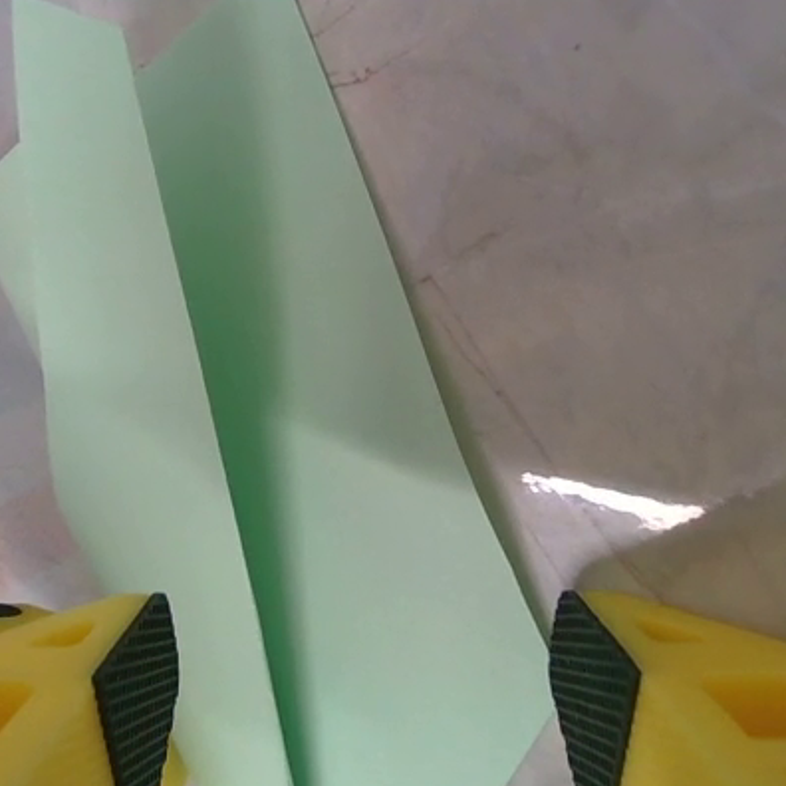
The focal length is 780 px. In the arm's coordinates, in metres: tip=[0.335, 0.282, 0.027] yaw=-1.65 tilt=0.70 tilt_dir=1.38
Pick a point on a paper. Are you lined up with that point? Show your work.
Paper: at (403, 642)
Where the gripper would land if lowered straight down: (440, 565)
Offset right in the image ≈ -0.007 m
Offset up in the image ≈ -0.018 m
Image right, in the arm's axes = (cos(yaw), sin(yaw)) = (cos(-1.65), sin(-1.65)) = (-0.079, -0.997)
Image up, in the arm's axes = (-sin(yaw), cos(yaw)) = (0.997, -0.079)
Move = offset right * image right + offset up * image up = -0.007 * (-0.079, -0.997) + (-0.018) * (0.997, -0.079) = (-0.017, 0.008) m
New position = tip + move = (0.335, 0.282) + (-0.017, 0.008) = (0.318, 0.290) m
Distance to move = sqrt((-0.017)^2 + 0.008^2) = 0.019 m
Lined up (within 0.02 m)? 0.019 < 0.02, so yes
